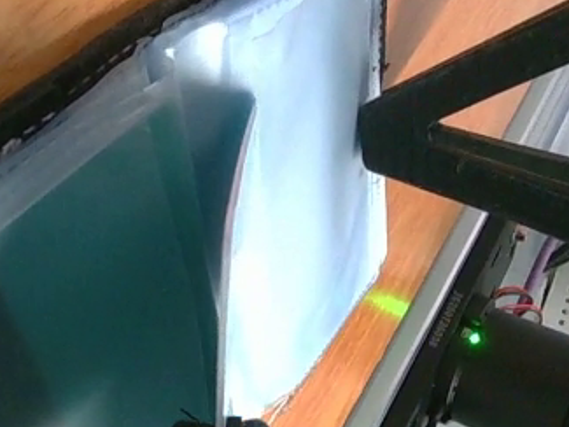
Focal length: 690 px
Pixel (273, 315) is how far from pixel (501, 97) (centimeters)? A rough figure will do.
22 cm

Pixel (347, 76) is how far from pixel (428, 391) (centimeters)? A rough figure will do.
23 cm

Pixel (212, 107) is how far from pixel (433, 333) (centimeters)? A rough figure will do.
26 cm

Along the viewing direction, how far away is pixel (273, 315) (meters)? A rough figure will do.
0.14 m

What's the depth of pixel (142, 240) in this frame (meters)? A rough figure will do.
0.10 m

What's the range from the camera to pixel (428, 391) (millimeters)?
333 mm

